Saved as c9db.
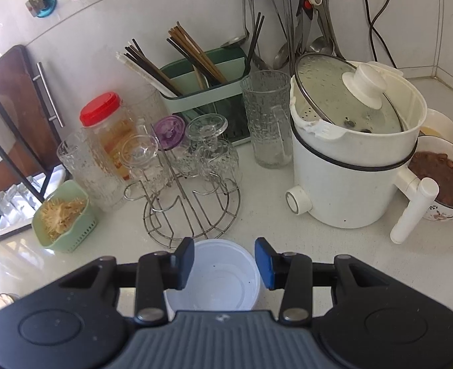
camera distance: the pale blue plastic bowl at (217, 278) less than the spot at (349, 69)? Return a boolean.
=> false
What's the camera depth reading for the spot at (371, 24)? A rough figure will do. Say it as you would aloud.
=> forty-three centimetres
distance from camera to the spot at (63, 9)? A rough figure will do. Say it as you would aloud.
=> thirty-one centimetres
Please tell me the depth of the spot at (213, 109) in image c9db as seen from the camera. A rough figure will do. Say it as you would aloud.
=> forty-two centimetres
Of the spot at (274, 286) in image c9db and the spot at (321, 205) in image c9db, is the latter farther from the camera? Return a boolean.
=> true
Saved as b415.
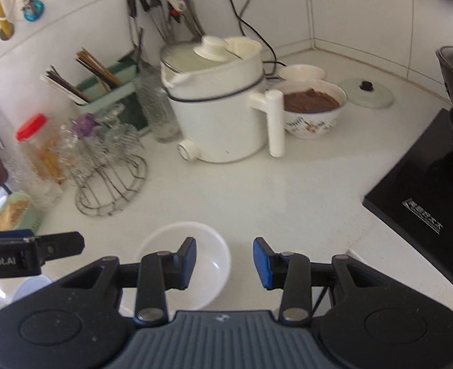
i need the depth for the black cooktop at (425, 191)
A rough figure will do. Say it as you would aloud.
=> thirty centimetres
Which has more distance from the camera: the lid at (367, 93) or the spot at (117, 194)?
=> the lid at (367, 93)
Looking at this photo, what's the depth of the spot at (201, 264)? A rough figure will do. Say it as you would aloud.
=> thirty centimetres
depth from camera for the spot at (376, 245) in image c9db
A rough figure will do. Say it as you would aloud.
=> thirty centimetres
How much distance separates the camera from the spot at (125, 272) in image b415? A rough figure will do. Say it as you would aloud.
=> nine centimetres
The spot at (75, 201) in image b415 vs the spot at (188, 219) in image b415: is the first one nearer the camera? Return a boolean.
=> false
